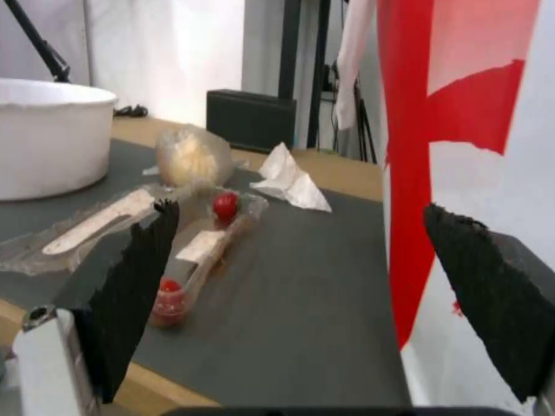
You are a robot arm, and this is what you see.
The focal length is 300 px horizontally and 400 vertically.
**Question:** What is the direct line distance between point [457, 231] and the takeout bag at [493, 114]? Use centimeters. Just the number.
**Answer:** 7.0

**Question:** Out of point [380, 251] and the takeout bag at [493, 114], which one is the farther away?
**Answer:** point [380, 251]

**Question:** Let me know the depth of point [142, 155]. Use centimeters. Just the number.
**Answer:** 56.8

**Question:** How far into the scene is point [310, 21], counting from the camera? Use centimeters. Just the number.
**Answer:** 131.8

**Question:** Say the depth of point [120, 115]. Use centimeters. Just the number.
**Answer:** 89.3

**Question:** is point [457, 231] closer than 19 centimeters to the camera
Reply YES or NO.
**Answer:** YES

